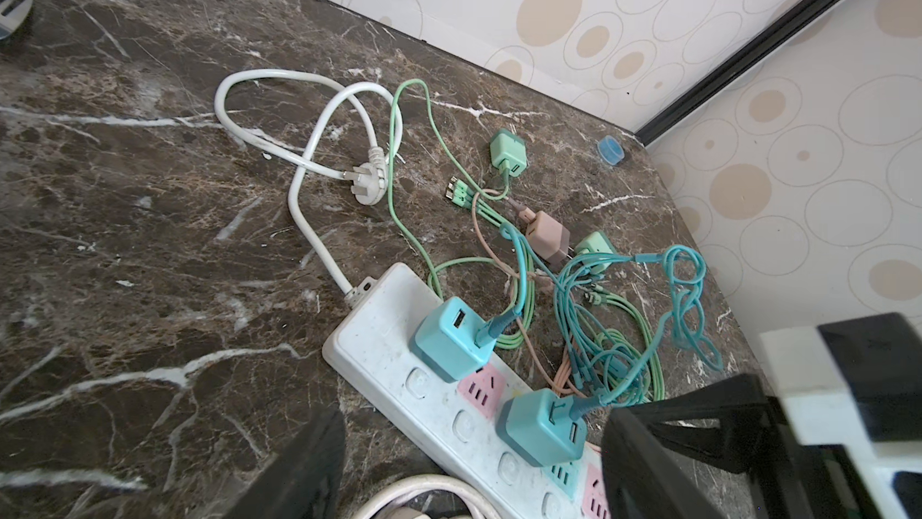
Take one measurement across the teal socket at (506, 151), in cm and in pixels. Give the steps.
Actual size ≈ 5.0 cm
Edge pixels: (490, 142), (527, 163)
Size in pixels = √((527 − 490)² + (163 − 142)²) = 43 px
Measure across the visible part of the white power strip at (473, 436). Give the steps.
Actual size ≈ 8.1 cm
Edge pixels: (443, 469), (524, 383)
Size in pixels = √((524 − 443)² + (469 − 383)²) = 118 px
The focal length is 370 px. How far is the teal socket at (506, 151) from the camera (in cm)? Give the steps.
Distance = focal length × actual size ÷ size in pixels = 370 × 5.0 ÷ 43 = 43.0 cm
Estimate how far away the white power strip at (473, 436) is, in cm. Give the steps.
Distance = focal length × actual size ÷ size in pixels = 370 × 8.1 ÷ 118 = 25.4 cm
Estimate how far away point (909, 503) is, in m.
0.152
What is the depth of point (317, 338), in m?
0.249
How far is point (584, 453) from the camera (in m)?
0.294
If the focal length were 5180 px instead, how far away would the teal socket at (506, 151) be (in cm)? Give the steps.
Distance = focal length × actual size ÷ size in pixels = 5180 × 5.0 ÷ 43 = 602.3 cm
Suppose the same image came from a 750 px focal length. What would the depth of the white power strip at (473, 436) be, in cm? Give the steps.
Distance = focal length × actual size ÷ size in pixels = 750 × 8.1 ÷ 118 = 51.5 cm
